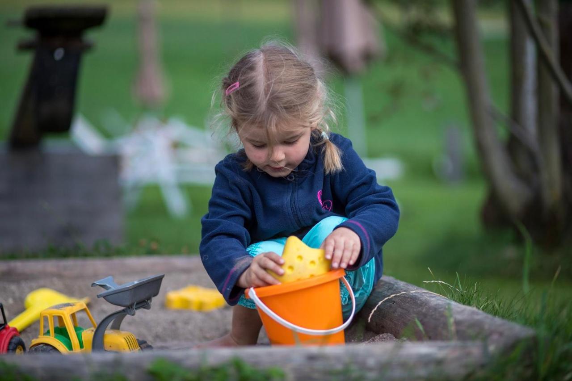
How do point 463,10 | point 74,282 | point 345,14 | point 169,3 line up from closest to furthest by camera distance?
point 74,282
point 463,10
point 345,14
point 169,3

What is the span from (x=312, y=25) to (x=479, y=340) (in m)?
24.5

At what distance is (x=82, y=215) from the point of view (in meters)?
9.85

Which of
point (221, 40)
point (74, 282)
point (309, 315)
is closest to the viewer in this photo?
point (309, 315)

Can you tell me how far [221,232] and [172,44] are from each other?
3907 centimetres

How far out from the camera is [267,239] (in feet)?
14.0

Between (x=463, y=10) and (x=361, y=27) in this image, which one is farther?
(x=361, y=27)

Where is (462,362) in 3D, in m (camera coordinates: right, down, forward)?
(0.39, 0.38, 2.85)

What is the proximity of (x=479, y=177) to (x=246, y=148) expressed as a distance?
62.7ft

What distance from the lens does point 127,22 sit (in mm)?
46687

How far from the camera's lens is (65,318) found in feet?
12.6

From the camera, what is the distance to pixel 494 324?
9.99 feet

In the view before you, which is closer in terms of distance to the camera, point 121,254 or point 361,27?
point 121,254

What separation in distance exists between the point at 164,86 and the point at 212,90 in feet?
59.2

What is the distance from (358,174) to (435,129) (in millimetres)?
25387

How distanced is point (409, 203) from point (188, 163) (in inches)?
186

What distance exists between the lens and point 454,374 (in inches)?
112

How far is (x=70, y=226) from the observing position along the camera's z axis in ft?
30.5

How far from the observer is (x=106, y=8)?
805cm

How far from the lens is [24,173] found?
9422 millimetres

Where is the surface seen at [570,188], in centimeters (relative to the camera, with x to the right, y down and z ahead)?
(192, -2, 866)

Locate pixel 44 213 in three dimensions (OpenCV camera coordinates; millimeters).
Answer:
(-1784, 172, 9516)
